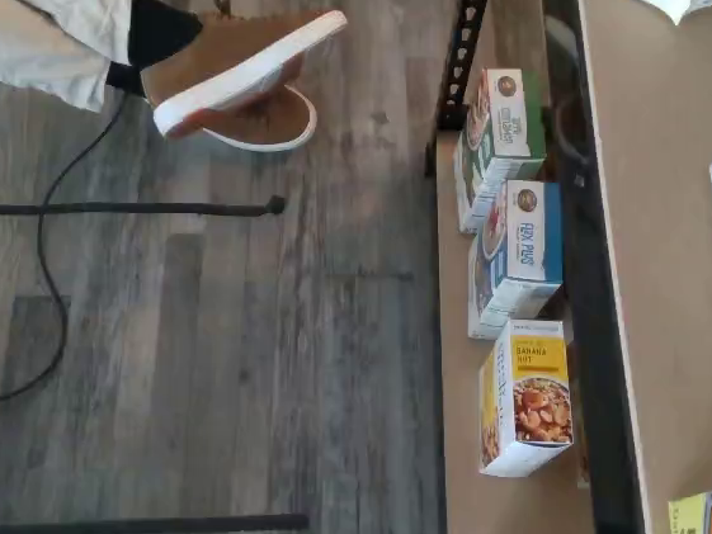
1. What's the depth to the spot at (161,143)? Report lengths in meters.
Maybe 1.200 m.
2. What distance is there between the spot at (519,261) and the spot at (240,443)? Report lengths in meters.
I'd say 0.453 m.
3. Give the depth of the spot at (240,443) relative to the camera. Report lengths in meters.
Maybe 1.024 m.
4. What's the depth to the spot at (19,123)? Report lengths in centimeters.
It's roughly 123.1 cm from the lens.
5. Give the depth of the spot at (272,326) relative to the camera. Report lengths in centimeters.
Somewhere near 108.3 cm.
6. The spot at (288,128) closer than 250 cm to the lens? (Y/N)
Y.
